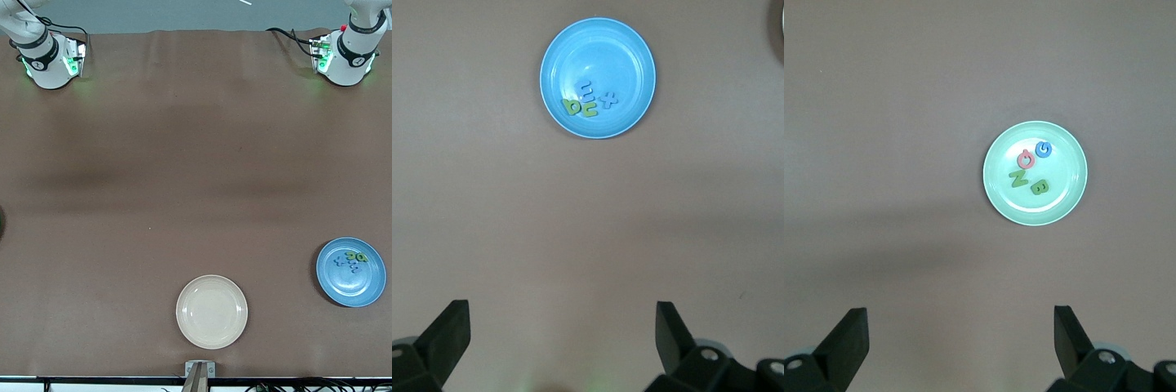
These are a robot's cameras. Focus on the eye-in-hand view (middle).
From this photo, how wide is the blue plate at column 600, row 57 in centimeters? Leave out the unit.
20.0
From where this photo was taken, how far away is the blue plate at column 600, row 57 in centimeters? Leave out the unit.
55.4
